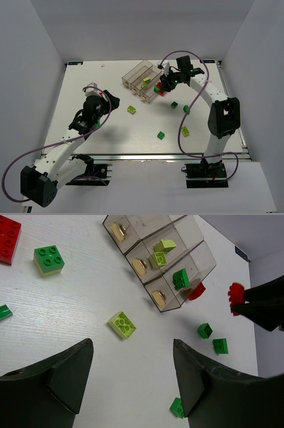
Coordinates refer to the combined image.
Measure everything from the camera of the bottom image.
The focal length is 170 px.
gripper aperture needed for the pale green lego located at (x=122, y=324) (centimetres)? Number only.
3.6

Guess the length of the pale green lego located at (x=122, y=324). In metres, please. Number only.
0.052

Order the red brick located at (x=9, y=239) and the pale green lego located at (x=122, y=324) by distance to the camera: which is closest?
red brick

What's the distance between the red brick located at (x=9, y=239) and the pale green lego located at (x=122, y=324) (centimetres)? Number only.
21.8

